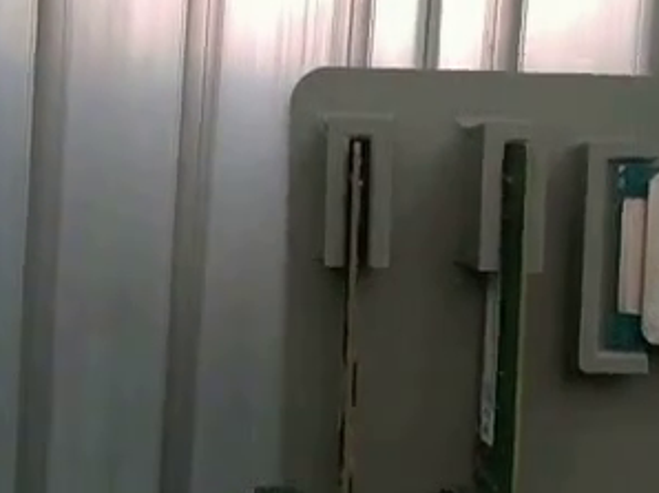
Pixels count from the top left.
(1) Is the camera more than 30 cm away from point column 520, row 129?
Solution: No.
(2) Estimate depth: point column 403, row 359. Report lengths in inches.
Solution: 9.0 in.
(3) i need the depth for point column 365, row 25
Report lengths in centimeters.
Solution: 23.1 cm.
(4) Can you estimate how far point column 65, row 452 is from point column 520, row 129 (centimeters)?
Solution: 14.6 cm.
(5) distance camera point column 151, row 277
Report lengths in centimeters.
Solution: 23.3 cm.
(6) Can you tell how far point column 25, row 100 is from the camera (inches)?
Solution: 9.0 in.
